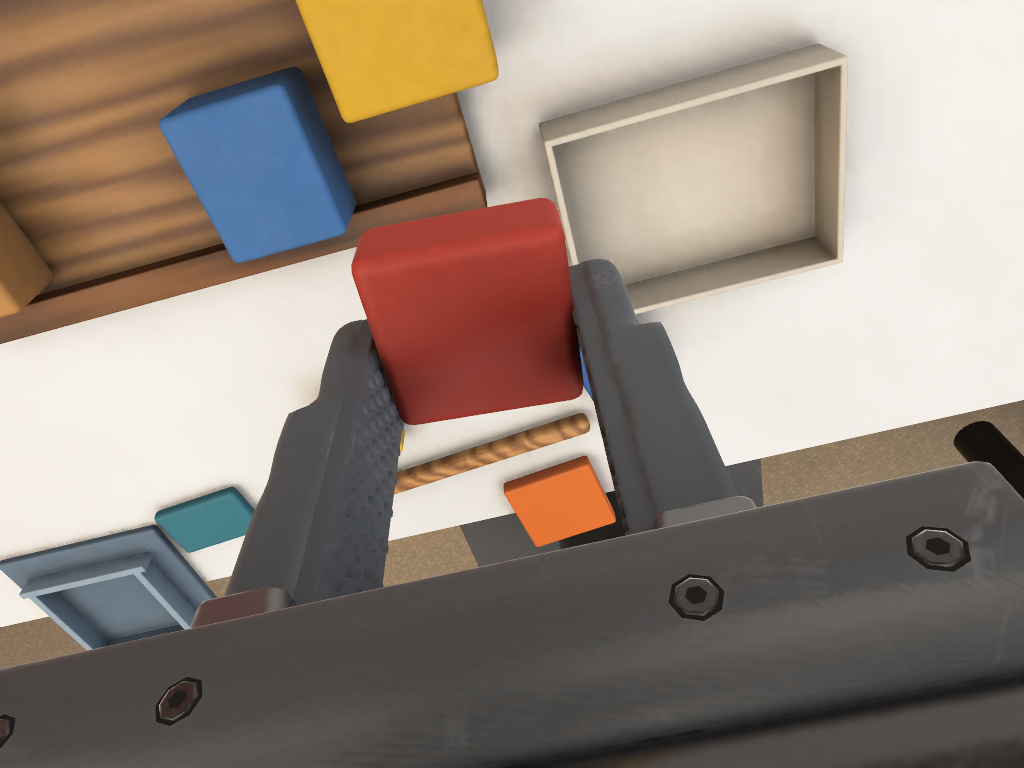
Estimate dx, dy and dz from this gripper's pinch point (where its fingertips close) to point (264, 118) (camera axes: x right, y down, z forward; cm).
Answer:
(-8.3, -8.4, 9.6)

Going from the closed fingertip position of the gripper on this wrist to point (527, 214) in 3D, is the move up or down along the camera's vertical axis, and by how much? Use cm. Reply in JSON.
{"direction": "up", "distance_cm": 1.9}

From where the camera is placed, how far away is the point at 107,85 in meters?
0.27

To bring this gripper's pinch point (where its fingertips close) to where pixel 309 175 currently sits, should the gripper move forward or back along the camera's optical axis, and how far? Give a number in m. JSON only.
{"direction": "forward", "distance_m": 0.109}

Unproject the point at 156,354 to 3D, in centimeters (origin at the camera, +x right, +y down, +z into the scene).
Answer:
(-18.4, -1.5, 35.7)

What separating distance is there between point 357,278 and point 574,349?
0.04 m

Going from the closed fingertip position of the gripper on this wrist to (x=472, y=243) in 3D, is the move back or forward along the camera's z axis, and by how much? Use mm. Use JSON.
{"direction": "back", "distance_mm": 30}

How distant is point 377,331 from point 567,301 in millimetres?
37

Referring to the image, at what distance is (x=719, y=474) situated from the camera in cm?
8.9

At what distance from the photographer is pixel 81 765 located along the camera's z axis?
6.4 cm

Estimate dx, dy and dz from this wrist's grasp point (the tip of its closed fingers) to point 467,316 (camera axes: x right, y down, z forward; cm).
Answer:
(-0.2, 0.0, -2.3)

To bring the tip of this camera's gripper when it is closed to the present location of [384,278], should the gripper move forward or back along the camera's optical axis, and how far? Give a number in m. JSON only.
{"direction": "back", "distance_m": 0.028}

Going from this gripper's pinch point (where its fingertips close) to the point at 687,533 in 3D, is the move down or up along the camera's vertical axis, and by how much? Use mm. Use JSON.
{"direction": "down", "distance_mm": 27}

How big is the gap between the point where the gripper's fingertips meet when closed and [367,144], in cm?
17.2

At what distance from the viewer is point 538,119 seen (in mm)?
298

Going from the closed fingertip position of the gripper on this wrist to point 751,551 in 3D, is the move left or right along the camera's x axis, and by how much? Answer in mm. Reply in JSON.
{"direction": "right", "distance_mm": 29}

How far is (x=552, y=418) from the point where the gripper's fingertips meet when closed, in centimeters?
24.5

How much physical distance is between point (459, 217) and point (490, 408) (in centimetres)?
3.9

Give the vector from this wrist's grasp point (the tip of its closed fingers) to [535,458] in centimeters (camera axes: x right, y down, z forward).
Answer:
(2.1, 5.7, 25.8)

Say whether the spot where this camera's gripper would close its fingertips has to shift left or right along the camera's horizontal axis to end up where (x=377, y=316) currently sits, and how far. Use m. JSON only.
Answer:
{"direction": "left", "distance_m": 0.019}
